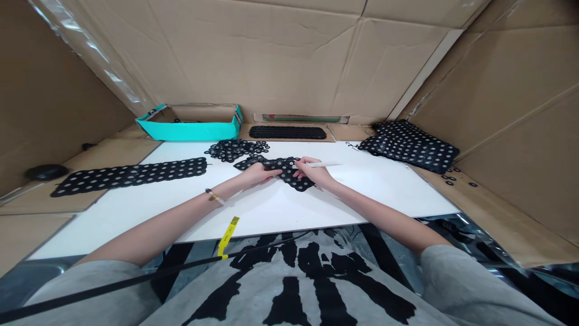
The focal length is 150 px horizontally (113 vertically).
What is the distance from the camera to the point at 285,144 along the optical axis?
57.2 centimetres

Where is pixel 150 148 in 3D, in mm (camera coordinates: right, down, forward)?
(-477, -57, 481)

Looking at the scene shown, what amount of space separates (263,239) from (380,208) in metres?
0.278

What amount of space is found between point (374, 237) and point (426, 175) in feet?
1.017

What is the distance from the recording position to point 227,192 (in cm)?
30.9

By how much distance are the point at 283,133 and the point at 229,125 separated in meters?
0.206

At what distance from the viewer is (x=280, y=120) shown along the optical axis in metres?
0.752

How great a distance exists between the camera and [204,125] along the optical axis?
479 mm

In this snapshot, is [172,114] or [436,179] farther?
[172,114]

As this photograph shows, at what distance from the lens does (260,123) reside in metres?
0.678

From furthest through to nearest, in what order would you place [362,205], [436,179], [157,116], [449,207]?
[157,116], [436,179], [449,207], [362,205]

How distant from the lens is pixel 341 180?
0.452m

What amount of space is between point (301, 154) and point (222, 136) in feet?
0.966

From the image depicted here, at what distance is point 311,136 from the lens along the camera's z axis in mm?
614

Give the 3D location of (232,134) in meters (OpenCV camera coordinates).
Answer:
(-0.221, -0.125, 0.515)

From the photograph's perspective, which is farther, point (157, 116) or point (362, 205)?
point (157, 116)

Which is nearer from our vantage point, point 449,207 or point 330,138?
point 449,207

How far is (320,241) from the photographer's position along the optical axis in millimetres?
332

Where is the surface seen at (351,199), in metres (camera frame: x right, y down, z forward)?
(0.125, 0.113, 0.322)

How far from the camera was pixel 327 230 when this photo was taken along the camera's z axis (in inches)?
15.00

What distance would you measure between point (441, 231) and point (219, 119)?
1670 millimetres

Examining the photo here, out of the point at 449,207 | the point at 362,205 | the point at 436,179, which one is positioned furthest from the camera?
the point at 436,179

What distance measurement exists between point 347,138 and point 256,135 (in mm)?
389
